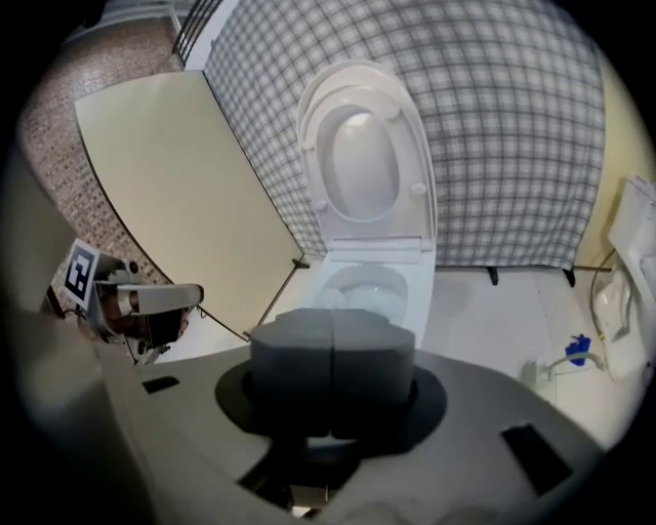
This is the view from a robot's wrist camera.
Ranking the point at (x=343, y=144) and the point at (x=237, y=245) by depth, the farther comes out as the point at (x=237, y=245).
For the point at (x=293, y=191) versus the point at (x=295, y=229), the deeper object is the point at (x=295, y=229).
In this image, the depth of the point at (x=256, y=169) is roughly 98.3 cm.
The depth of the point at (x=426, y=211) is 36.0 cm.
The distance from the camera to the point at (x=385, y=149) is 35.3 cm.
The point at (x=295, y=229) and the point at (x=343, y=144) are 91.0 cm apart.
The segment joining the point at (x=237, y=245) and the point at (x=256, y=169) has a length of 57.5 cm.
